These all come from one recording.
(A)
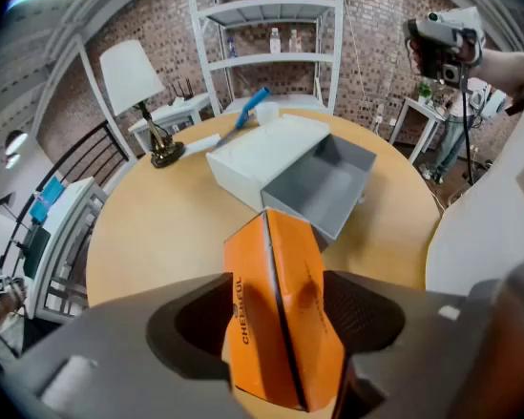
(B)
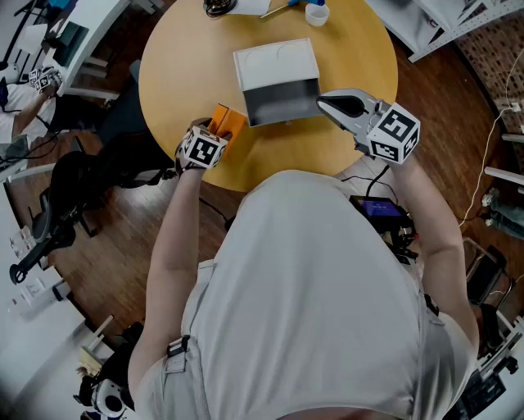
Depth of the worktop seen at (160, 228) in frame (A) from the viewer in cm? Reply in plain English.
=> The worktop seen at (160, 228) in frame (A) is at a depth of 26.7 cm.
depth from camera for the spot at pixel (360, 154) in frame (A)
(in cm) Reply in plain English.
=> The camera sees the spot at pixel (360, 154) in frame (A) at a depth of 27.1 cm.
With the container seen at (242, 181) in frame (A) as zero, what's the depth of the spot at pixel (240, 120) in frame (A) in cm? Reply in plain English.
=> Behind the container seen at (242, 181) in frame (A), at a greater camera distance, sits the spot at pixel (240, 120) in frame (A), by 24.1 cm.
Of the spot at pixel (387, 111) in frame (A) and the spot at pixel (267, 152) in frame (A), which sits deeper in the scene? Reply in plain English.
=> Seen from the camera, of the spot at pixel (387, 111) in frame (A) and the spot at pixel (267, 152) in frame (A) the further one is the spot at pixel (387, 111) in frame (A).
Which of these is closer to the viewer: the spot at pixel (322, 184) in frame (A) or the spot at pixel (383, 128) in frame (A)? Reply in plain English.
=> From the camera's viewpoint, the closer of the spot at pixel (322, 184) in frame (A) and the spot at pixel (383, 128) in frame (A) is the spot at pixel (322, 184) in frame (A).
